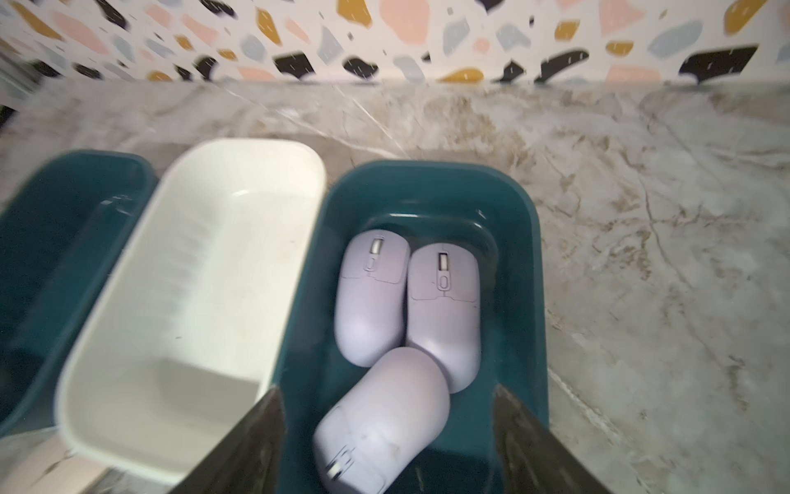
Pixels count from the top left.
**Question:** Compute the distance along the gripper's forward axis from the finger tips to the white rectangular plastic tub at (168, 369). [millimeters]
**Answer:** 115 mm along the approach axis.

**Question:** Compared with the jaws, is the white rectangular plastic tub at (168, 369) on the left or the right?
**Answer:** Easy: left.

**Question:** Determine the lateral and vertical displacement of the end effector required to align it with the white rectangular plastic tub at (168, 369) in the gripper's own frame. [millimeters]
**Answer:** Shift 203 mm left and 119 mm down.

